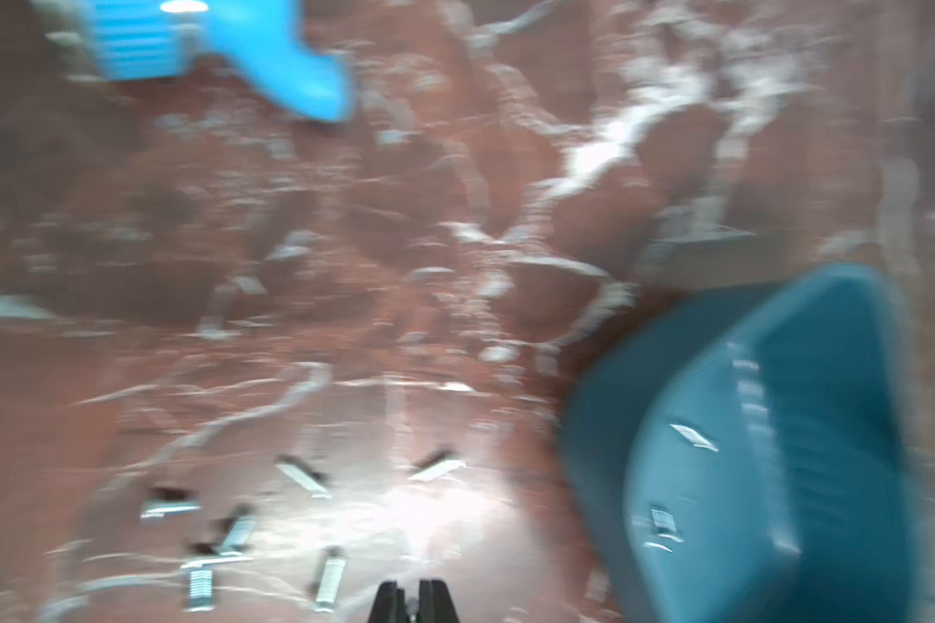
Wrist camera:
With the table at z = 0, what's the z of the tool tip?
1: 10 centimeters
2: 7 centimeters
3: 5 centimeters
1
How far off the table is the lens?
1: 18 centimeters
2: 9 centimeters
1
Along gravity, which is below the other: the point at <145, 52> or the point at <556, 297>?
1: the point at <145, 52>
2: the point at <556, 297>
2
